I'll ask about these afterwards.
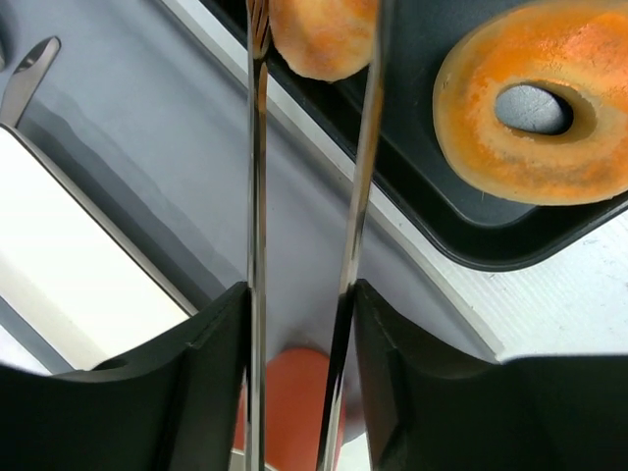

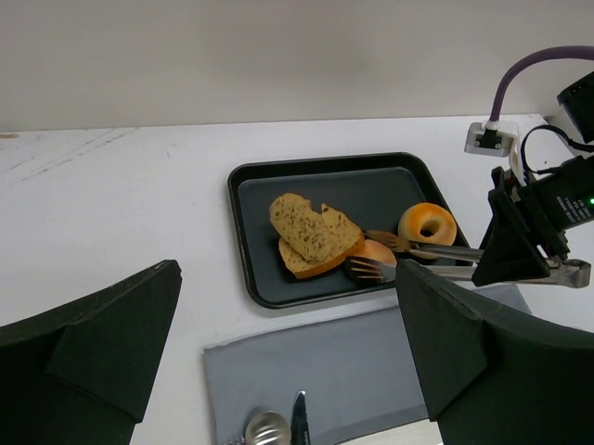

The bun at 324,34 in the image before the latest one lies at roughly 17.2 cm from the camera.
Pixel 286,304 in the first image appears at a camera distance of 27.4 cm.
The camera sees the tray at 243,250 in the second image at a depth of 49.4 cm.
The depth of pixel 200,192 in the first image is 26.4 cm.
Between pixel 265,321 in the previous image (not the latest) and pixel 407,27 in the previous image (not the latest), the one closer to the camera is pixel 407,27 in the previous image (not the latest).
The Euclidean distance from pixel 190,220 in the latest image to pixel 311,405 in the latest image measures 29.8 cm.
